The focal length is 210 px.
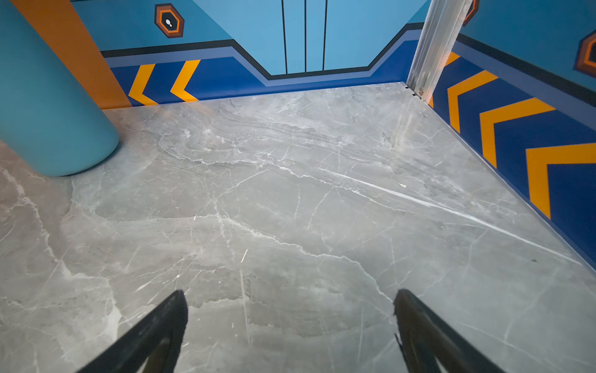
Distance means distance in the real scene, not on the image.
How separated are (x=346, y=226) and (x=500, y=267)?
12.4cm

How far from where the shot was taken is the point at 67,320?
0.533ft

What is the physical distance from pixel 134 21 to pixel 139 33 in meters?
0.015

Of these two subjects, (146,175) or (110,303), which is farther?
(146,175)

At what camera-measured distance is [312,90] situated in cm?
39.5

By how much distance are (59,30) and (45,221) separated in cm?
31.3

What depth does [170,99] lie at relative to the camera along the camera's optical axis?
429 millimetres

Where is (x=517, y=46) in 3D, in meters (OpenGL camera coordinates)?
(0.288, 0.158, -0.266)

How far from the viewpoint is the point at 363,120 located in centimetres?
32.1

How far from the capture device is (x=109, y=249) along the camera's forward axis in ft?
0.657

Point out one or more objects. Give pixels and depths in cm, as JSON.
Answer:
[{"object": "blue vase", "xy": [54, 112], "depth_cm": 23.0}]

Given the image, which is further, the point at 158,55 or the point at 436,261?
the point at 158,55

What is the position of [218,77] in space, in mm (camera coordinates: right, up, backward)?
(-141, 186, -409)

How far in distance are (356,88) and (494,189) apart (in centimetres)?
25.5

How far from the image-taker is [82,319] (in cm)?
16.2

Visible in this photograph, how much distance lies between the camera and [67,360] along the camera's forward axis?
14.6cm

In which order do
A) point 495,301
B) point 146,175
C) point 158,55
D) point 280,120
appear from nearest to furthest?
point 495,301 < point 146,175 < point 280,120 < point 158,55

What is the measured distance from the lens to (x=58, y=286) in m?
0.180
